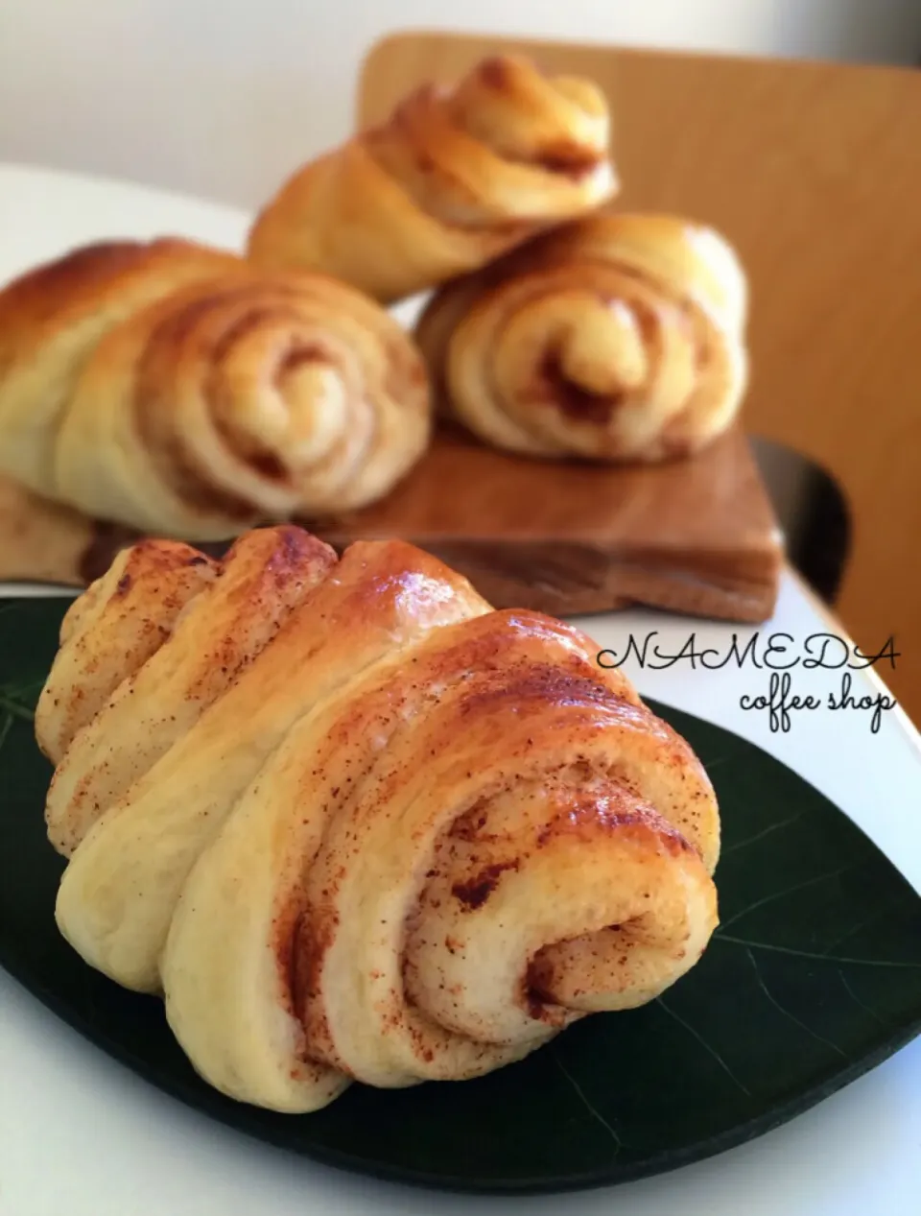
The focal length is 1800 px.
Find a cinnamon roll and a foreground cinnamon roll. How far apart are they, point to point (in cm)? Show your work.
Cinnamon roll: at (596, 341), depth ≈ 42.9 cm
Foreground cinnamon roll: at (363, 820), depth ≈ 27.4 cm
Difference across the image ≈ 10.7 cm
Depth difference = 42.9 - 27.4 = 15.5 cm
Straight-line distance = sqrt(difference across the image^2 + depth difference^2) = sqrt(10.7^2 + 15.5^2) = 18.8 cm
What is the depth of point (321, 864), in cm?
27.5
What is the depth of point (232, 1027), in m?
0.272
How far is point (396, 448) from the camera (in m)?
0.426
